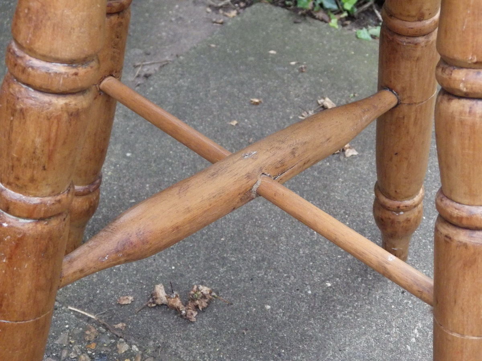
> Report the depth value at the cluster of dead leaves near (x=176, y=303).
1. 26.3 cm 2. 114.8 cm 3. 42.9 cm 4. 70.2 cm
4
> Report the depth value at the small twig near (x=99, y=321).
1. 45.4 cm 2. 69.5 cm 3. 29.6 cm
2
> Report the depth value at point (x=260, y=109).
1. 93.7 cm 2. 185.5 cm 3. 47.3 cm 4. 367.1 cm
1
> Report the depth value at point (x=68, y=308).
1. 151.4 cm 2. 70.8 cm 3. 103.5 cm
2
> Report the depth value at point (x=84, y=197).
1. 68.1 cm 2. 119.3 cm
1
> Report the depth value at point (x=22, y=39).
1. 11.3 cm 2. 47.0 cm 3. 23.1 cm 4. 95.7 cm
2
